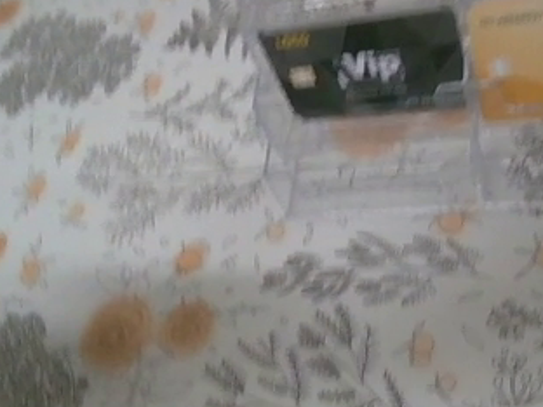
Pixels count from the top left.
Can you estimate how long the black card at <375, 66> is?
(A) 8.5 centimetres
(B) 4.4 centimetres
(A) 8.5 centimetres
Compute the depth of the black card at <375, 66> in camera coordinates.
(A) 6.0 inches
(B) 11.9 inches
(B) 11.9 inches
